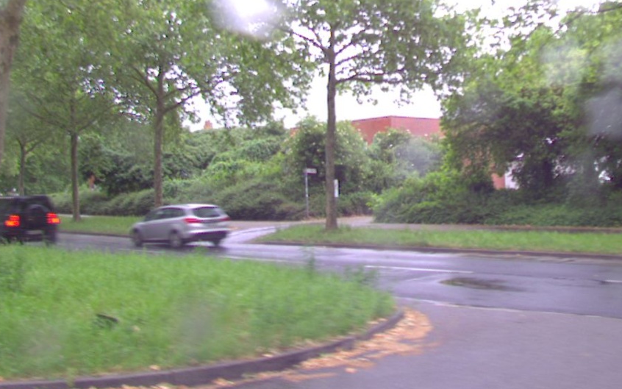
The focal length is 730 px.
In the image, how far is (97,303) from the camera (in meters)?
8.18

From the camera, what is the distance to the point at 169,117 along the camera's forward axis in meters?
39.0

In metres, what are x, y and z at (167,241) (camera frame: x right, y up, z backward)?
(-4.81, -1.56, -25.64)

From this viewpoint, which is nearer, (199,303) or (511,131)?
(199,303)

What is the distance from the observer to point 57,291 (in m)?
8.72

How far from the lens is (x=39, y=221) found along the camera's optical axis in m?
26.0

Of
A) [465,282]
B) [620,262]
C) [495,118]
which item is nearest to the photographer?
[465,282]

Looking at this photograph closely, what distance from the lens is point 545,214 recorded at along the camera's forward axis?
89.3ft

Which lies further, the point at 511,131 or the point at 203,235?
the point at 511,131

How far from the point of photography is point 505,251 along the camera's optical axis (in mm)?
19014

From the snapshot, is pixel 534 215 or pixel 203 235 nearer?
pixel 203 235

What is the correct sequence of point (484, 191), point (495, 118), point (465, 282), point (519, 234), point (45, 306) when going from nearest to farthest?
point (45, 306) < point (465, 282) < point (519, 234) < point (495, 118) < point (484, 191)

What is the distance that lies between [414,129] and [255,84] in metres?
19.2

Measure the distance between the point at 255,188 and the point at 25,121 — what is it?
14740 millimetres

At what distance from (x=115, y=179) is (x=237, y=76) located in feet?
91.7

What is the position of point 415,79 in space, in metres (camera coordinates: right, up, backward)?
(3.97, 4.17, -27.17)

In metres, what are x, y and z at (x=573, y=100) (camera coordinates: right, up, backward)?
(8.71, 3.03, -23.47)

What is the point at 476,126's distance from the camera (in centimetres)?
2871

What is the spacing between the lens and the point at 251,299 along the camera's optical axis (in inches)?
334

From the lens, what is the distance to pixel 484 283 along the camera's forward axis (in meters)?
14.1

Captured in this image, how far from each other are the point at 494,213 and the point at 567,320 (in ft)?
62.0

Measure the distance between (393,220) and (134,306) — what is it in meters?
24.7

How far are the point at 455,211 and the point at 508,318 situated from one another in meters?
20.3
